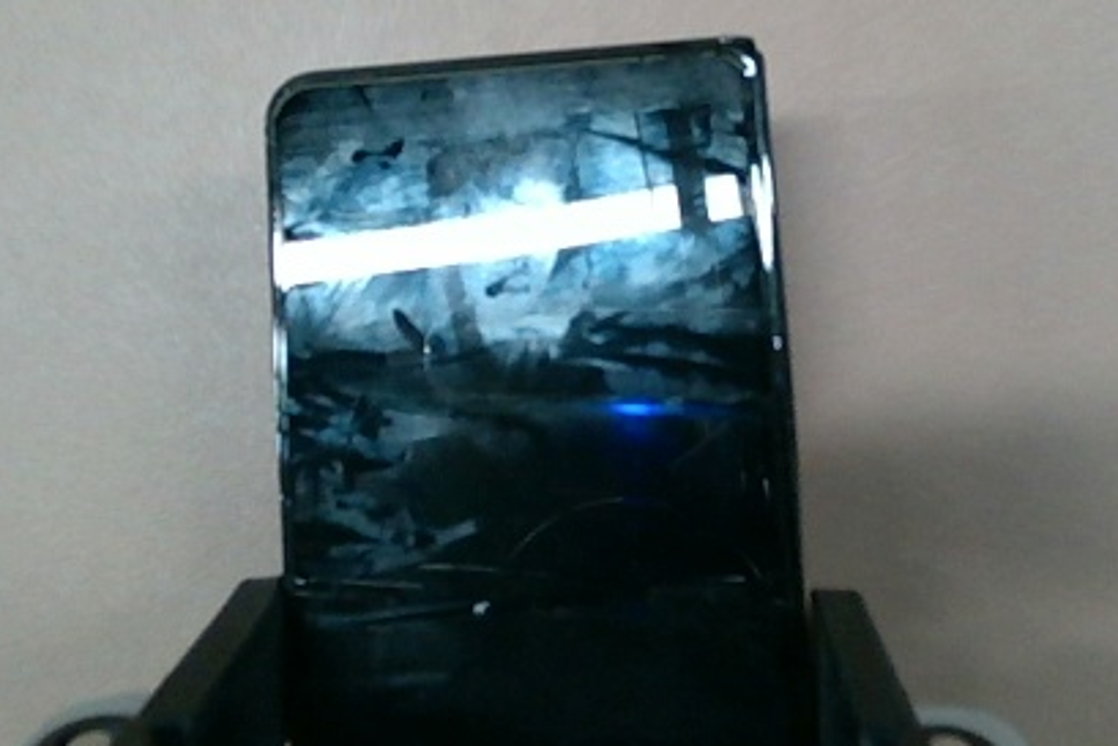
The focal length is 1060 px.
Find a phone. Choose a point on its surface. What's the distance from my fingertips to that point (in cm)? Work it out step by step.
Where the fingertips would meet: pixel (560, 629), depth ~ 16.4 cm
Phone: pixel (534, 397), depth ~ 14.3 cm
Forward = object depth - fingertip depth = 14.3 - 16.4 = -2.1 cm
Right of the fingertips ~ -0.2 cm
Down from the fingertips ~ -3.9 cm
Straight-line distance = sqrt(forward**2 + right**2 + down**2) = sqrt((-2.1)**2 + (-0.2)**2 + (-3.9)**2) = 4.4 cm
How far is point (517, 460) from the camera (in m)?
0.14
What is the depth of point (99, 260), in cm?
18.9
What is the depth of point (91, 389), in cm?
18.7
